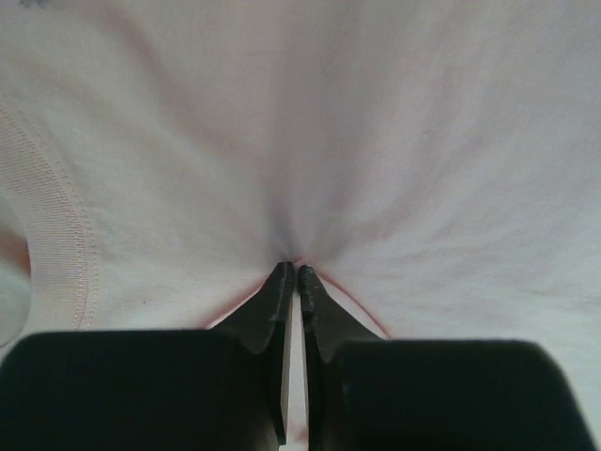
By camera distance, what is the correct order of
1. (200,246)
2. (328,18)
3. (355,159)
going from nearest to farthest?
(328,18) → (355,159) → (200,246)

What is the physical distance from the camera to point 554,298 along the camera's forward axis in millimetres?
164

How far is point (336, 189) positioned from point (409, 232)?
0.035 m

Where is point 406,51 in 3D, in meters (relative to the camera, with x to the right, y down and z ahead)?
(0.031, -0.053, 0.109)

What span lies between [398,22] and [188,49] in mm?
62

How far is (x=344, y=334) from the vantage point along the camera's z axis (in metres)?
0.081

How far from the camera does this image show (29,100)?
11.6 centimetres

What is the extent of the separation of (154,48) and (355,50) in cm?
6.0

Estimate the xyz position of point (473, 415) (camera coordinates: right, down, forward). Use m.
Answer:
(0.014, 0.016, 0.030)

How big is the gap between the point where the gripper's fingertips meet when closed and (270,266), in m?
0.013

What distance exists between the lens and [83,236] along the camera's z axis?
14.5cm

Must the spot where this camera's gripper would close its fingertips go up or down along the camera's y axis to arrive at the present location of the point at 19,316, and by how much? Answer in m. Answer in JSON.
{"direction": "down", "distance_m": 0.022}

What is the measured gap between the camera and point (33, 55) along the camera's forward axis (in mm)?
109

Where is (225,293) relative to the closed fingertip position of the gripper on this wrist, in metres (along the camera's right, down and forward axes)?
(-0.032, 0.009, 0.012)

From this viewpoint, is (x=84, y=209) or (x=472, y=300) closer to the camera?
(x=84, y=209)

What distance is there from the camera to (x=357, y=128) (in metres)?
0.122

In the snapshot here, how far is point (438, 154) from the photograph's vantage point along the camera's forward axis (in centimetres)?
12.7

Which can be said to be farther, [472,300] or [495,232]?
[472,300]

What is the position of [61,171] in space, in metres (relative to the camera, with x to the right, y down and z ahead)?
(-0.086, -0.021, 0.130)

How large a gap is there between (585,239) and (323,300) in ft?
0.386

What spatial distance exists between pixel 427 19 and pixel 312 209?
0.071 meters

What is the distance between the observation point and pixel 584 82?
0.114m

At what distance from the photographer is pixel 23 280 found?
15.8 cm

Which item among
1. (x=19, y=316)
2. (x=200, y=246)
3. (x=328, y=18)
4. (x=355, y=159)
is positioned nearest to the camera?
(x=328, y=18)

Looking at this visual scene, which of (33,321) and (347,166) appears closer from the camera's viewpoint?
(347,166)

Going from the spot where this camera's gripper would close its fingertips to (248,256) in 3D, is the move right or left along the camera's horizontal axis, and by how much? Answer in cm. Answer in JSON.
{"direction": "left", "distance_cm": 2.0}

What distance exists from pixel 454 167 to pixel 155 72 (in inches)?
4.11
